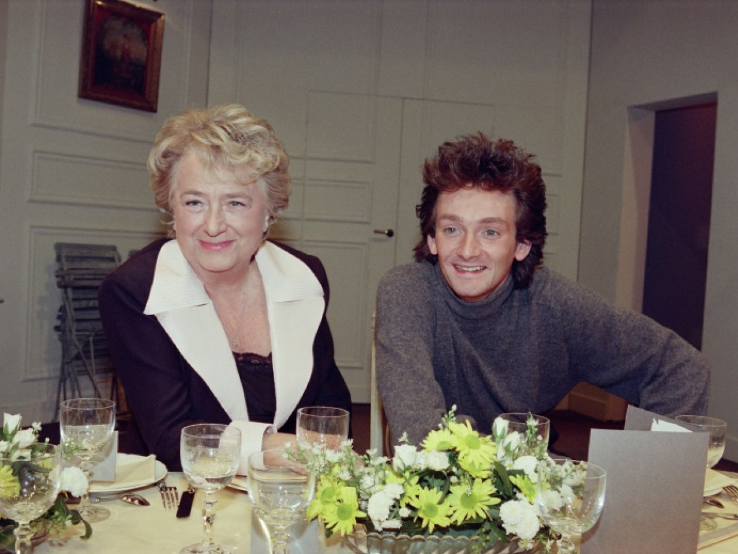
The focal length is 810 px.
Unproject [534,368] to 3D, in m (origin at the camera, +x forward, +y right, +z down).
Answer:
(2.05, 0.42, 0.23)

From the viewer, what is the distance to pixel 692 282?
253 inches

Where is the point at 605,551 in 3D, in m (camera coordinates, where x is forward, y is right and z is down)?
(1.12, 0.33, 0.38)

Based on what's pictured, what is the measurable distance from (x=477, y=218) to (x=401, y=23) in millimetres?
4071

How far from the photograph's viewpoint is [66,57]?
15.8 feet

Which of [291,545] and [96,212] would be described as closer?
[291,545]

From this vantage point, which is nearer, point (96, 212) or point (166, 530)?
point (166, 530)

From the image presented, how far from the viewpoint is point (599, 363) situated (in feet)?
6.82

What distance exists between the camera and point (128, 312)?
187cm

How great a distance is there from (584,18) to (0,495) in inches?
225

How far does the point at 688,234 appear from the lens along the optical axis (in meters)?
6.48

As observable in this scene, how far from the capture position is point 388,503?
3.32ft

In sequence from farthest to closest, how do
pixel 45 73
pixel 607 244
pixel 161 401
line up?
pixel 607 244
pixel 45 73
pixel 161 401

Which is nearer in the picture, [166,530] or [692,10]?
[166,530]

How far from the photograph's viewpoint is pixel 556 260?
5913 millimetres

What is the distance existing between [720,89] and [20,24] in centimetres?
411

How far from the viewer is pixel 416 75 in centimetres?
570

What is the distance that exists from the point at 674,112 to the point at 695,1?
69.0 inches

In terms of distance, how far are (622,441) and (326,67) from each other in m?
4.79

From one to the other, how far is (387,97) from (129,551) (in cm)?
485

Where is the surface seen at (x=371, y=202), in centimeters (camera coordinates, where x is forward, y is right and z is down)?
(568, 2, -52)

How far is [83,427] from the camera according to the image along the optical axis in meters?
1.27

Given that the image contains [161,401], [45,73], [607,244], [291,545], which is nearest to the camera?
[291,545]
